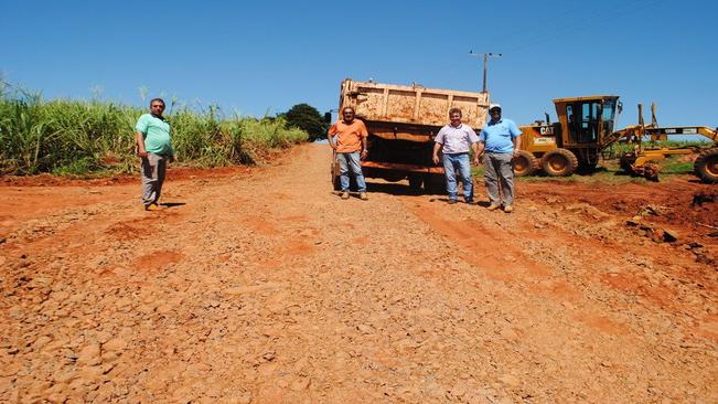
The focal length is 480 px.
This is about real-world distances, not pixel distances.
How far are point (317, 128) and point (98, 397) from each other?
2306 inches

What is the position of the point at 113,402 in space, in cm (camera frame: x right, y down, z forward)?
(-121, 98, 236)

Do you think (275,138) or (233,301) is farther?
(275,138)

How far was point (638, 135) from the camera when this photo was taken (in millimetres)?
15250

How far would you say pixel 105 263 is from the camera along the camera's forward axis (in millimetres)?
4133

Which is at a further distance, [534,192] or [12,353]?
[534,192]

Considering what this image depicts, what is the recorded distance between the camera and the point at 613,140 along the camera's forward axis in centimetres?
1525

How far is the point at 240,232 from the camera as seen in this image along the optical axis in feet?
17.2

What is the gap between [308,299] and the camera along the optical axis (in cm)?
358

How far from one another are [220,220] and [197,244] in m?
1.06

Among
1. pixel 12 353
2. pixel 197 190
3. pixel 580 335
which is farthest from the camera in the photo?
pixel 197 190

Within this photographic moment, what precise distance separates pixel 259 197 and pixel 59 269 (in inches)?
155

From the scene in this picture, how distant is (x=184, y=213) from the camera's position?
6.22 metres

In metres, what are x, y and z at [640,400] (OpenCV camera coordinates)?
(1.53, 1.08, 2.60)

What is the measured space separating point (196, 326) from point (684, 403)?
2890mm

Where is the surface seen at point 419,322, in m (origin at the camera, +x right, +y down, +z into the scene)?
(0.41, 0.82, 3.27)

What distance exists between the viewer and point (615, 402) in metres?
2.56

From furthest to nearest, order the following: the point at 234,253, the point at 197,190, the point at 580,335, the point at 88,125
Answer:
the point at 88,125 > the point at 197,190 > the point at 234,253 > the point at 580,335

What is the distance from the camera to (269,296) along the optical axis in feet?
11.9

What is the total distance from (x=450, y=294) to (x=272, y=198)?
4.43 m

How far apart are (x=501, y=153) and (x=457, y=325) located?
15.8 feet

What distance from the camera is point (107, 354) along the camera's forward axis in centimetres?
279

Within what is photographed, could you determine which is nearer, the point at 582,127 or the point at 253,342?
the point at 253,342
